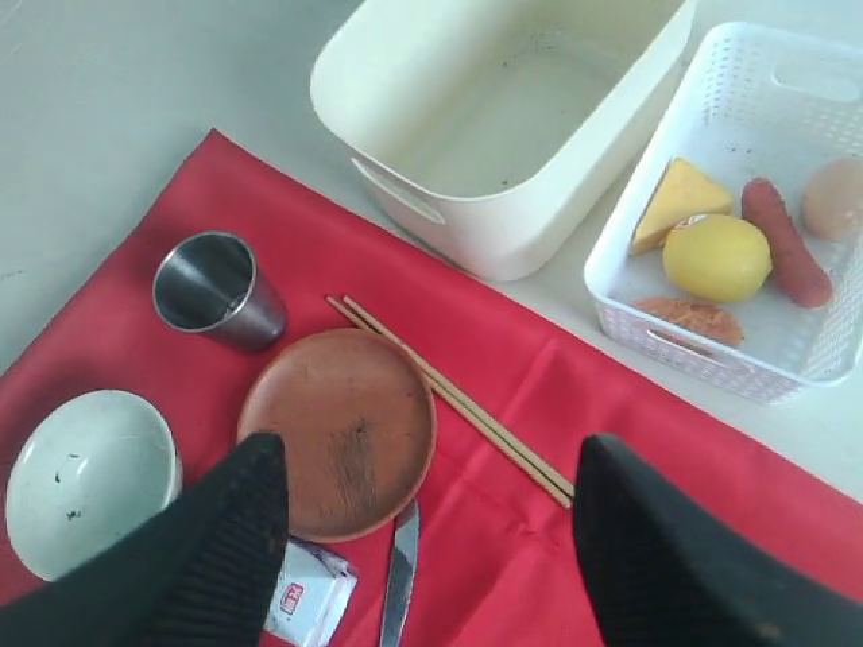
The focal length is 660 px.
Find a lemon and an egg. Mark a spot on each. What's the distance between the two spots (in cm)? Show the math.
Lemon: at (715, 252), depth ≈ 42.1 cm
Egg: at (831, 208), depth ≈ 42.8 cm
Gap across the image ≈ 8.1 cm
Depth gap = 42.8 - 42.1 = 0.7 cm
Total distance = sqrt(gap across the image^2 + depth gap^2) = sqrt(8.1^2 + 0.7^2) = 8.1 cm
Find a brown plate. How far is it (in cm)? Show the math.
Location: (345, 398)
Opposite edges: (295, 344), (393, 518)
Apparent size = sqrt((393 - 295)^2 + (518 - 344)^2) = 200 px
Actual size ≈ 14.9 cm
Distance from the camera = focal length * actual size / apparent size = 660 * 14.9 / 200 = 49.2 cm
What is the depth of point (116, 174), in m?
0.649
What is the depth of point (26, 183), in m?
0.672
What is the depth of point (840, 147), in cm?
47.4
